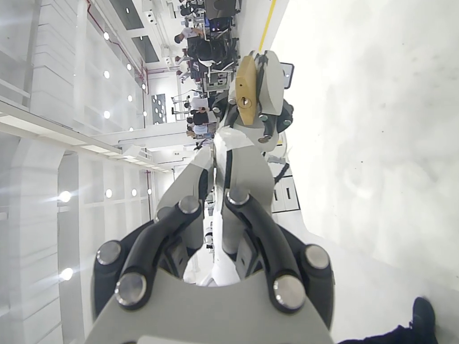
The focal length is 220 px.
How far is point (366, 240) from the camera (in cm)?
36.0
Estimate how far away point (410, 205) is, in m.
0.264
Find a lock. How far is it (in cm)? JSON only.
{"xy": [245, 91], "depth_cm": 16.7}
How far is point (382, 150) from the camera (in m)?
0.303
